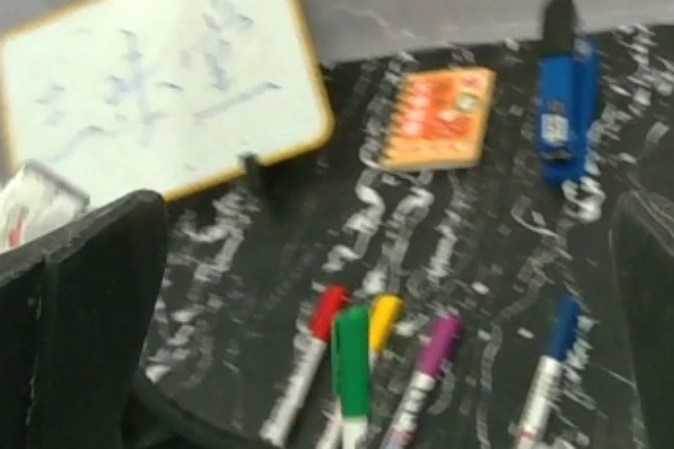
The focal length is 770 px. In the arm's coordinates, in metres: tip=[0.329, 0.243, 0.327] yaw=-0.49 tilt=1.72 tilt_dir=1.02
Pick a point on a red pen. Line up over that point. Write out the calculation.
Red pen: pixel (304, 363)
Where the gripper would land: below the image
Offset right in the image ≈ -0.188 m
Offset up in the image ≈ 0.175 m
Image right, in the arm's axes = (cos(yaw), sin(yaw)) = (cos(-0.49), sin(-0.49)) = (0.882, -0.471)
Image up, in the arm's axes = (-sin(yaw), cos(yaw)) = (0.471, 0.882)
Move = offset right × image right + offset up × image up = -0.188 × (0.882, -0.471) + 0.175 × (0.471, 0.882) = (-0.083, 0.243) m
New position = tip + move = (0.329, 0.243) + (-0.083, 0.243) = (0.246, 0.486) m
Length of the move = √((-0.083)² + 0.243²) = 0.257 m
Lined up before the move (within 0.02 m)? 0.257 ≥ 0.02, so no
